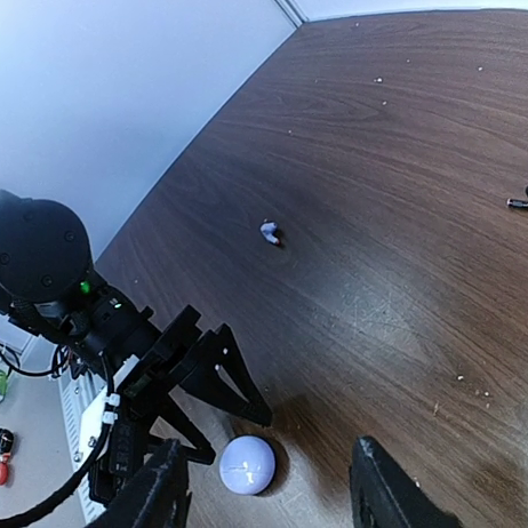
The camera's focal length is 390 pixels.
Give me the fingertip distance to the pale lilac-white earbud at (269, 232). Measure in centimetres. 33.3 cm.
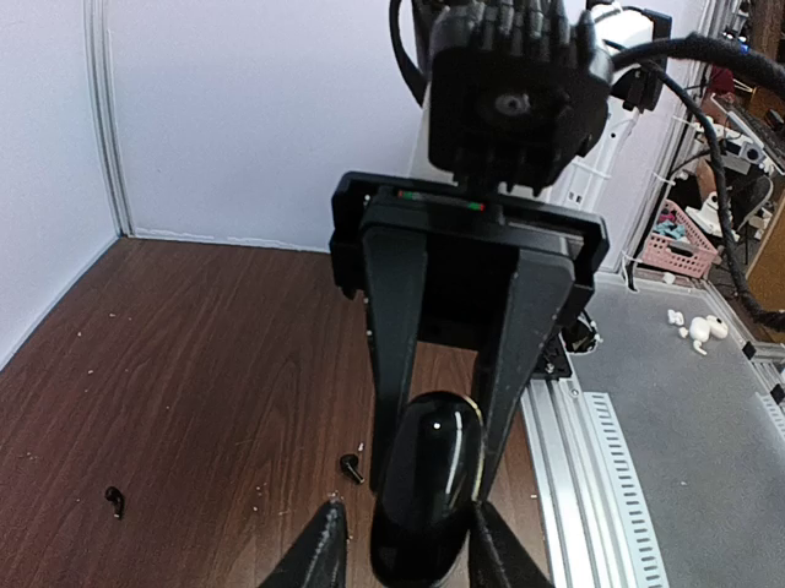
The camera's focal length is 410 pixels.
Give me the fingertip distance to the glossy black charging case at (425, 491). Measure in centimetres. 1.2 cm.
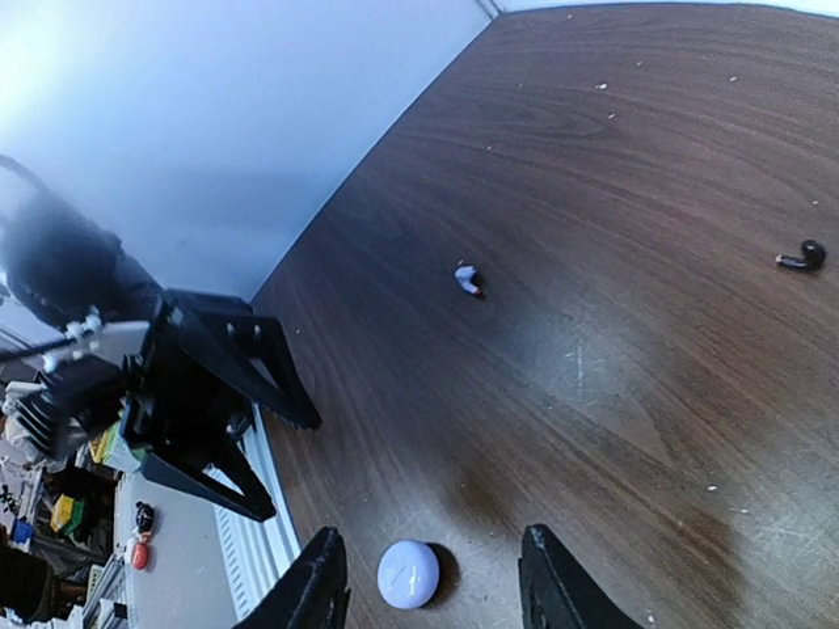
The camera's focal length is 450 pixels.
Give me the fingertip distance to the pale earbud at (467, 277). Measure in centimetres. 29.4 cm.
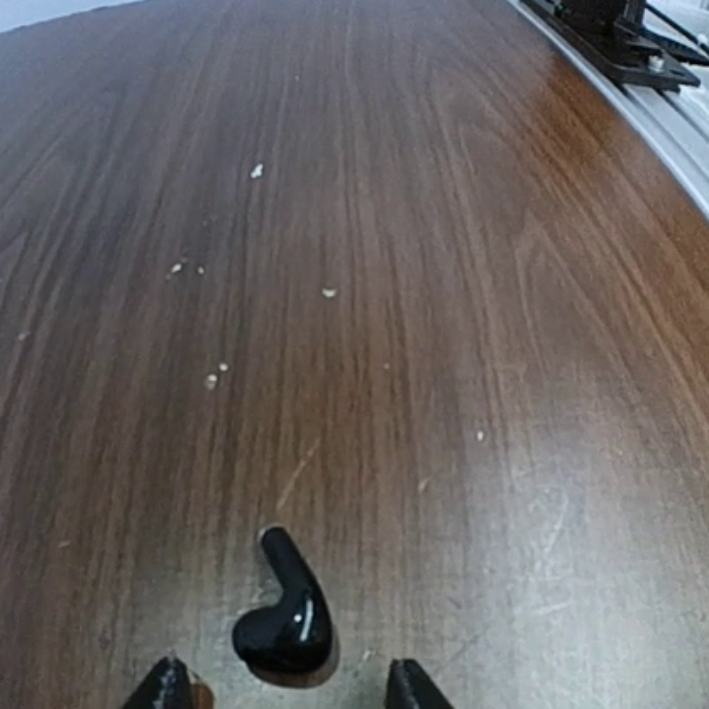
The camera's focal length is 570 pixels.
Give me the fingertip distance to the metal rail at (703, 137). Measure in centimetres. 31.2 cm.
